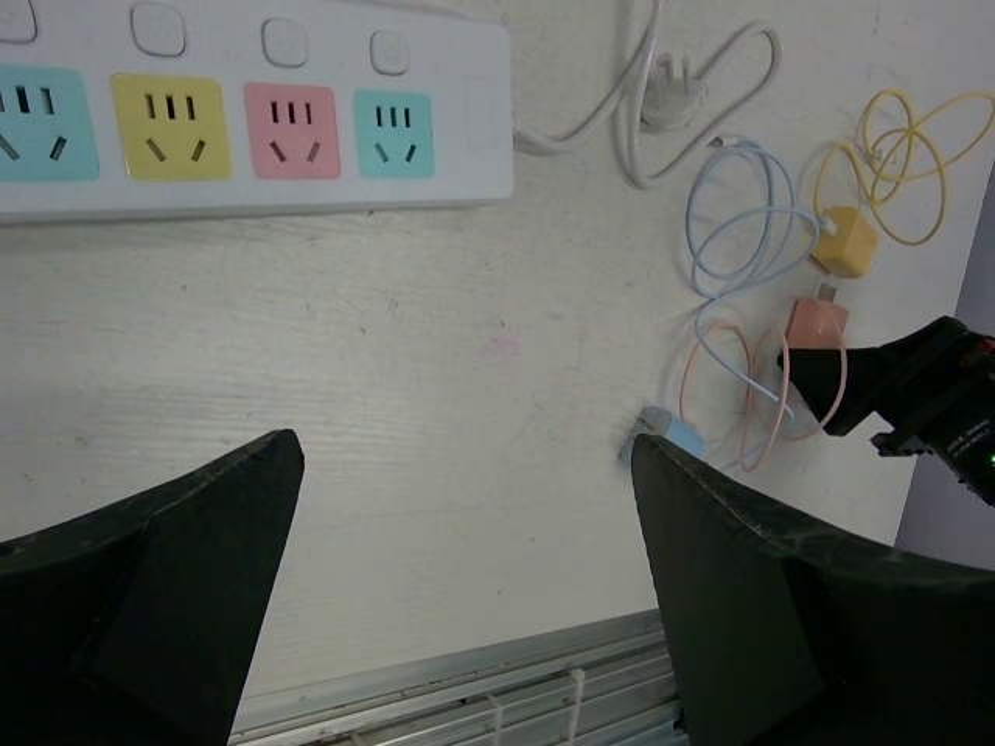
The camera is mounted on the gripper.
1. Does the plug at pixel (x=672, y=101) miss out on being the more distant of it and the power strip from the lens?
no
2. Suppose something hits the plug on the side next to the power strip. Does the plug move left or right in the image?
right
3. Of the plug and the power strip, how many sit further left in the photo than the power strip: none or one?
none
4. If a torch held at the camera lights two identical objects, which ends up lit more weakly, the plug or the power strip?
the plug
